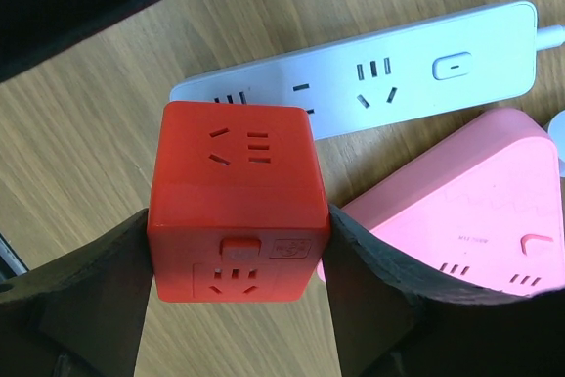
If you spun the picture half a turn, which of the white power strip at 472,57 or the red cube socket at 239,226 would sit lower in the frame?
the white power strip
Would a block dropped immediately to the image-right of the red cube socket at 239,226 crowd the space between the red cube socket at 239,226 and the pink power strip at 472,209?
yes
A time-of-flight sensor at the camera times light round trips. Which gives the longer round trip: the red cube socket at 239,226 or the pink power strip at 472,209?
the pink power strip
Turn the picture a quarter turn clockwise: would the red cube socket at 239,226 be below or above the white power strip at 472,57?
above
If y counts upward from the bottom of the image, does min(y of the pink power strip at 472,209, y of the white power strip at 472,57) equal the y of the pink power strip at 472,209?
yes
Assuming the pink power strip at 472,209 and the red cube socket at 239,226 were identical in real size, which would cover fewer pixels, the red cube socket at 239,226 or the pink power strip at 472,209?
the pink power strip
